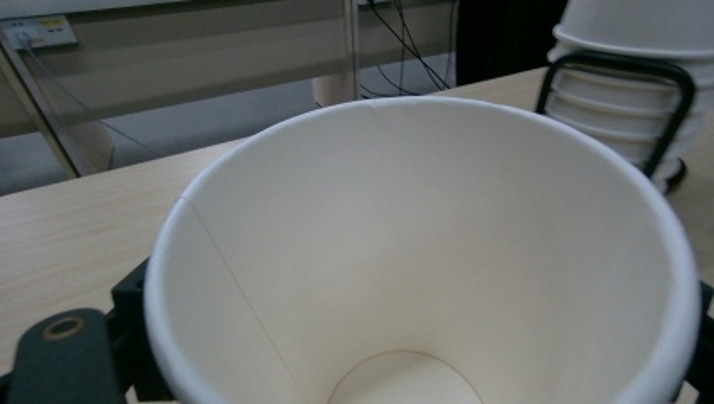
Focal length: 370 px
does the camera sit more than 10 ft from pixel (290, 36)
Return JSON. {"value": false}
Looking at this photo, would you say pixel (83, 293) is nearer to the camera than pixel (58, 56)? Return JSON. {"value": true}
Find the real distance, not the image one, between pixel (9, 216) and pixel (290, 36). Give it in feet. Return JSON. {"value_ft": 4.5}
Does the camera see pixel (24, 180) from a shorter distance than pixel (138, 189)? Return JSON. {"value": false}
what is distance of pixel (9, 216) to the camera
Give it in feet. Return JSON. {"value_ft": 1.1}
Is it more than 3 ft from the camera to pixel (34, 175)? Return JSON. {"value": true}
